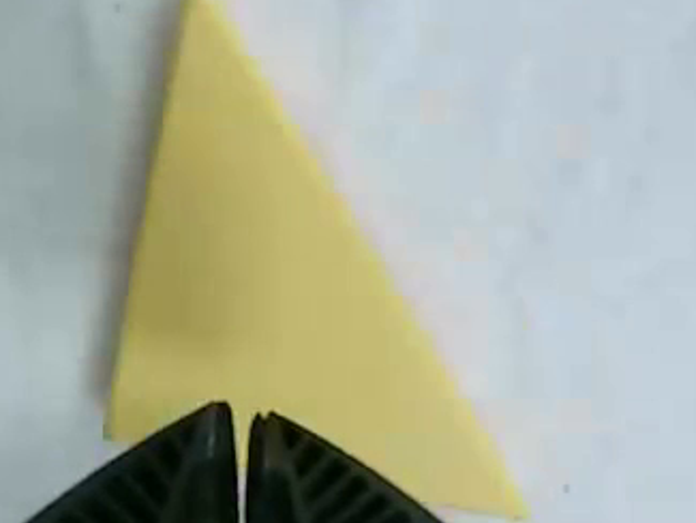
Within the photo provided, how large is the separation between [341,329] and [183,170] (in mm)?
36

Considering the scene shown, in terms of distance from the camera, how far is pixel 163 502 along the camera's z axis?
0.360 feet

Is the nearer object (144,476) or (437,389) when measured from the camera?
(144,476)

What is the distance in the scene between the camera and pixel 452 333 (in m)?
0.157

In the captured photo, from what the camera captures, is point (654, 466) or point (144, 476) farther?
point (654, 466)

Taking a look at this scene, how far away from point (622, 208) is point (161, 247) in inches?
2.79

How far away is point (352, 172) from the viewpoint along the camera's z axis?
0.150 meters

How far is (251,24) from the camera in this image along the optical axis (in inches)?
5.63

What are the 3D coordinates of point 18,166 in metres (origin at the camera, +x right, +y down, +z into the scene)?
(-0.049, -0.014, 0.143)

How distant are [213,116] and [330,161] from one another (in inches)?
0.75

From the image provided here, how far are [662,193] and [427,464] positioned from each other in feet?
0.187

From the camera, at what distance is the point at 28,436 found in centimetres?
15.3

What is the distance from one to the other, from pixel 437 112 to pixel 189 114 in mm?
37

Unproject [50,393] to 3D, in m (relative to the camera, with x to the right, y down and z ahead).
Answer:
(-0.048, 0.021, 0.152)

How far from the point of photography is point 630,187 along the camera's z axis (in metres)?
0.152

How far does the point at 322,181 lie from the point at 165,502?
60 mm

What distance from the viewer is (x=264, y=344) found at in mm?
156

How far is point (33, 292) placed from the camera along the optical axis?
148mm

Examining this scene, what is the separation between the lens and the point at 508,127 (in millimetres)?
148

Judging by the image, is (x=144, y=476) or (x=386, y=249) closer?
(x=144, y=476)

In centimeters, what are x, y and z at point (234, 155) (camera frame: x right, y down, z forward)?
(-1.7, -1.6, 14.9)
